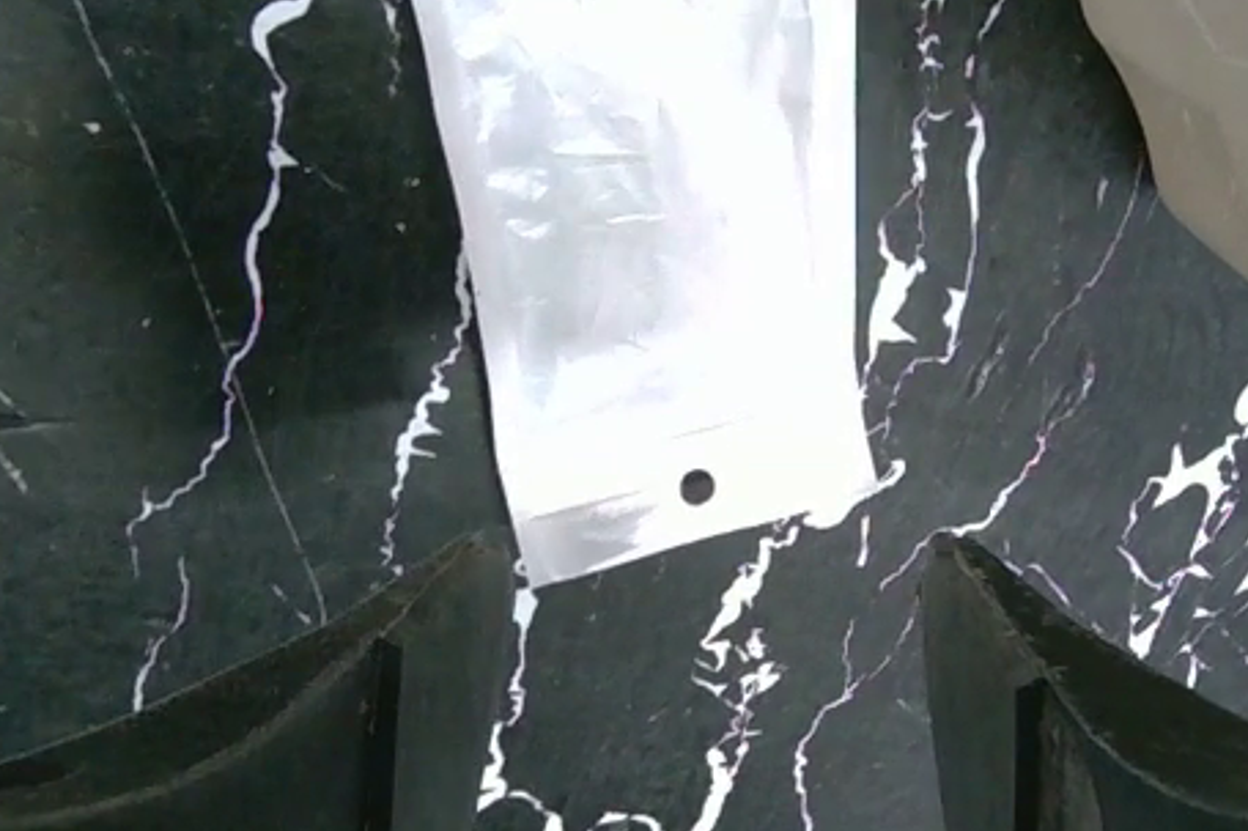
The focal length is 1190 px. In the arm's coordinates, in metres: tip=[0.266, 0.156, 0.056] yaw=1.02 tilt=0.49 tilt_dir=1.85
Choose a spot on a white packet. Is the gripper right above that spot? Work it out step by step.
White packet: pixel (637, 26)
Going straight down, the gripper lands at: (634, 423)
Gap right in the picture ≈ 0.004 m
Gap up in the picture ≈ 0.057 m
Picture right, in the arm's axes = (cos(yaw), sin(yaw)) = (cos(1.02), sin(1.02)) = (0.523, 0.852)
Picture up, in the arm's axes = (-sin(yaw), cos(yaw)) = (-0.852, 0.523)
Move = gap right * picture right + gap up * picture up = 0.004 * (0.523, 0.852) + 0.057 * (-0.852, 0.523) = (-0.046, 0.033) m
Target = tip + move = (0.266, 0.156) + (-0.046, 0.033) = (0.220, 0.189) m
Length of the move = sqrt((-0.046)^2 + 0.033^2) = 0.057 m
Lined up (within 0.02 m)? 0.057 >= 0.02, so no
